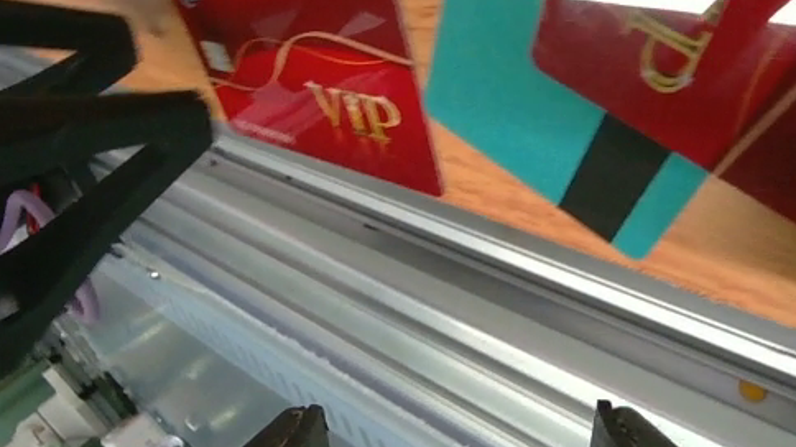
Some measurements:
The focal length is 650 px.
[request] In 'the red VIP card at (x=724, y=2) is ___ the camera than the aluminium rail at (x=592, y=314)', which phrase, farther from or closer to, would make the sentence right?
[reply] closer to
[request] From the middle of the image, which direction, right or left, should a sideways sweep go so that it meets the aluminium rail at (x=592, y=314) on its way to the border?
[reply] right
